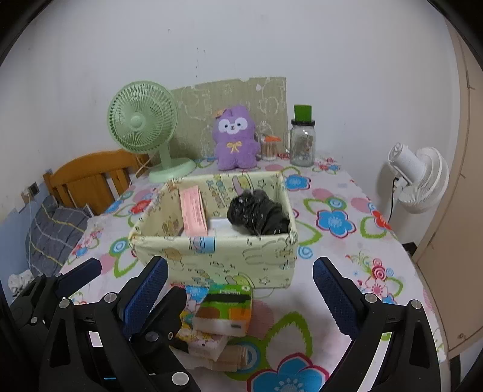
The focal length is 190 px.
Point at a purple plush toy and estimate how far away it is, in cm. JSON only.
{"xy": [237, 147], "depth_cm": 53.3}
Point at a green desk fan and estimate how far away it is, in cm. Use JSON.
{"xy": [143, 112], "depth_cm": 39.1}
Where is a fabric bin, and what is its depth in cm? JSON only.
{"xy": [260, 261], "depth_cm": 19.4}
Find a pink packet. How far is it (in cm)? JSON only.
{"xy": [192, 203], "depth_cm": 30.7}
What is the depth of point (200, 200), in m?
0.31
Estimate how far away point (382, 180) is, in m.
0.68
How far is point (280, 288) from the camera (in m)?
0.23
